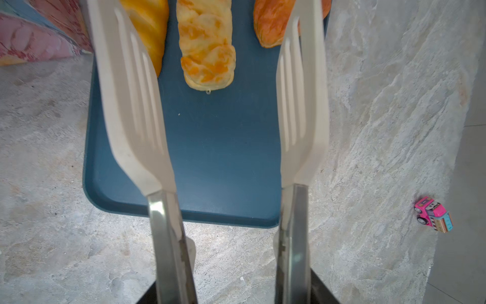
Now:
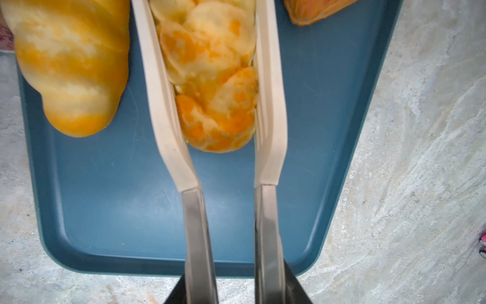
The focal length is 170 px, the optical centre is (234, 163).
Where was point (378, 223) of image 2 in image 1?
[334, 188]
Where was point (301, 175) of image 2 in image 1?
[273, 145]
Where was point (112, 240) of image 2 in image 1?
[133, 189]
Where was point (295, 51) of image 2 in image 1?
[265, 62]
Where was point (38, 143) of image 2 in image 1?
[94, 110]
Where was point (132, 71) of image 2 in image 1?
[162, 69]
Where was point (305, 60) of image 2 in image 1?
[271, 68]
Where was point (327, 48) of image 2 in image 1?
hidden
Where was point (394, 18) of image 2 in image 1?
hidden
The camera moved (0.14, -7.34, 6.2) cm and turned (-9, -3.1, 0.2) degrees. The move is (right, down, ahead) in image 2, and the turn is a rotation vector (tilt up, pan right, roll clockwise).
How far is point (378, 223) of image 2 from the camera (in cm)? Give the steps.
Match in image 1: (334, 188)
Lens distortion: small
Without the rotation = (334, 188) rotated by (9, 3.1, -0.2) degrees = (346, 161)
Disparity in y = 161 - 223 = -62 px
Pixels from centre = 161 - 163 = -2 px
Depth = (focal length × move down - pixels from centre × move ahead) / disparity = (170 × (-7.34) - (-2) × 6.2) / (-62) = (-1247.8 - (-12.4)) / (-62) = -1235.4 / (-62) = 19.9 cm
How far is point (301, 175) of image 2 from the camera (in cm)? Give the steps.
Match in image 1: (273, 145)
Lens distortion: small
Without the rotation = (273, 145) rotated by (9, 3.1, -0.2) degrees = (284, 117)
Disparity in y = 117 - 175 = -58 px
Pixels from centre = 117 - 163 = -46 px
Depth = (focal length × move down - pixels from centre × move ahead) / disparity = (170 × (-7.34) - (-46) × 6.2) / (-58) = (-1247.8 - (-285.2)) / (-58) = -962.6 / (-58) = 16.6 cm
